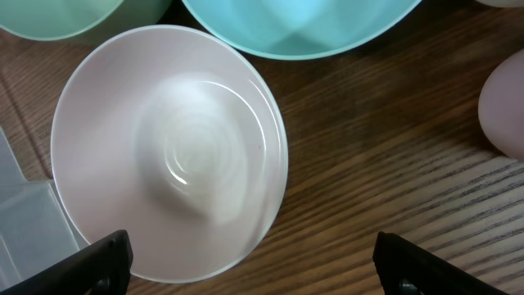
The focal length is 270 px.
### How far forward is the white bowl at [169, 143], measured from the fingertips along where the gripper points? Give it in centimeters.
8.3 centimeters

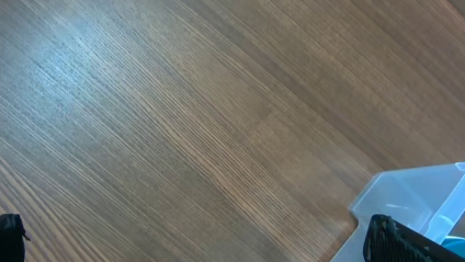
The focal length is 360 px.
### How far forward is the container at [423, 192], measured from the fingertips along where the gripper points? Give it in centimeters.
21.4 centimeters

